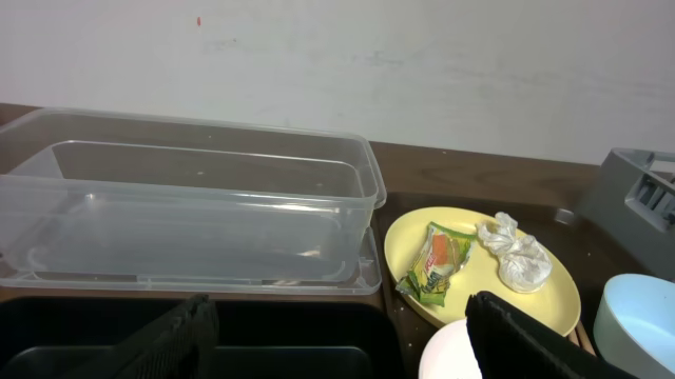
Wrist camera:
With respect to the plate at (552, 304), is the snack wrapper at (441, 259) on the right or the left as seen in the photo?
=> Left.
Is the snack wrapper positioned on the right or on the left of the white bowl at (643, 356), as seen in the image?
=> Left.
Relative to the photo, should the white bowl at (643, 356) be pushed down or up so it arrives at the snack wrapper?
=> Up.
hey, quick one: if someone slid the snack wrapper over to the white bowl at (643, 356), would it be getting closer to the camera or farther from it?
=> Closer.
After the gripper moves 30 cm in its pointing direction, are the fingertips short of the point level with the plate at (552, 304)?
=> No.
